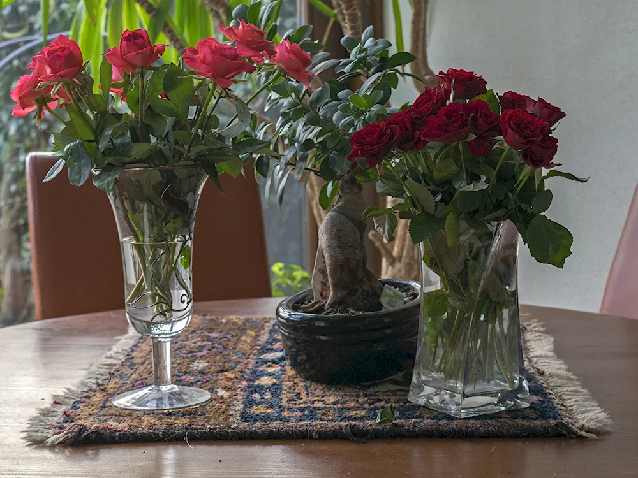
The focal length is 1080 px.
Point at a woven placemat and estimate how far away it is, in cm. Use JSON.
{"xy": [293, 397], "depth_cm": 130.2}
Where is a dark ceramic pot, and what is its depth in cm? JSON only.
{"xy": [350, 340], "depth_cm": 130.3}
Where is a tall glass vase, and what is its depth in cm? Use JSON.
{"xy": [158, 271], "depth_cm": 125.7}
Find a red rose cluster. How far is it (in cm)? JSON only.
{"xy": [143, 58], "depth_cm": 119.2}
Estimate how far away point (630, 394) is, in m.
1.30
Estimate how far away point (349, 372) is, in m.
1.32
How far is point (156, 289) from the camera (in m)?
1.26
